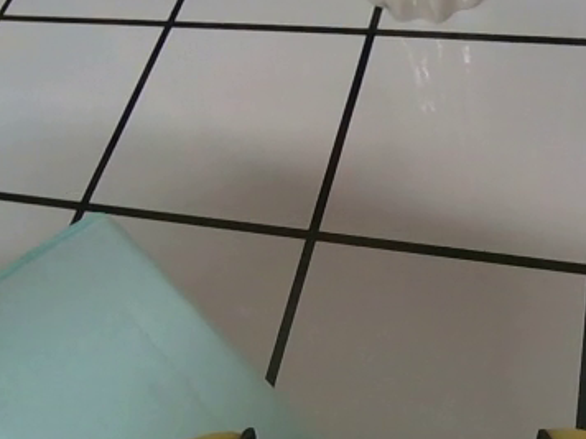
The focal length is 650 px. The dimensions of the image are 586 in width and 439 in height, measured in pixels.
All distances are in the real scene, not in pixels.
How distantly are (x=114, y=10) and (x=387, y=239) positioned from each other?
0.192 metres

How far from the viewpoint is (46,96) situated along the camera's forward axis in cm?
31.6

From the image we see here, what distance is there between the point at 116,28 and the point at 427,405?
0.234 metres

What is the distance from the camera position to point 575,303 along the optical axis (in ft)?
0.656

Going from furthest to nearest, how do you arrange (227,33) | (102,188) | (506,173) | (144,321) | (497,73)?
1. (227,33)
2. (102,188)
3. (497,73)
4. (506,173)
5. (144,321)

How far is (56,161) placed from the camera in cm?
29.4

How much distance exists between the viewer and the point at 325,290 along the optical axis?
0.748 ft

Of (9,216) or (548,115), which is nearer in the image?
(548,115)

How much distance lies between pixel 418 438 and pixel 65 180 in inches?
7.17

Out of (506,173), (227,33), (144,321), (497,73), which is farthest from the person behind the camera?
(227,33)

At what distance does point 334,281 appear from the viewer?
0.229 meters

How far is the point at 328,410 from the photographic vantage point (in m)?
0.207

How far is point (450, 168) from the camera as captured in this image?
0.237 metres

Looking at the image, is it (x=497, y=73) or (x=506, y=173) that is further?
(x=497, y=73)

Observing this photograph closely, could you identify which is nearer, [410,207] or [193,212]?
[410,207]

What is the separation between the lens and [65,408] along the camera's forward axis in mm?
119

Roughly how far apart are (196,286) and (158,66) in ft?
0.378

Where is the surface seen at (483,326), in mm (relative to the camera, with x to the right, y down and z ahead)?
(62, 35, 206)

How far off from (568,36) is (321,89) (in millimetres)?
103

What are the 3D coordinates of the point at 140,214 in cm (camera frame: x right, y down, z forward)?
(-5.9, -0.2, 26.7)

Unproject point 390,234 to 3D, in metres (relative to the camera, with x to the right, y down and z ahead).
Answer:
(0.036, 0.005, 0.232)

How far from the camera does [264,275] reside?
0.238 m

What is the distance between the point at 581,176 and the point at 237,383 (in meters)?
0.160
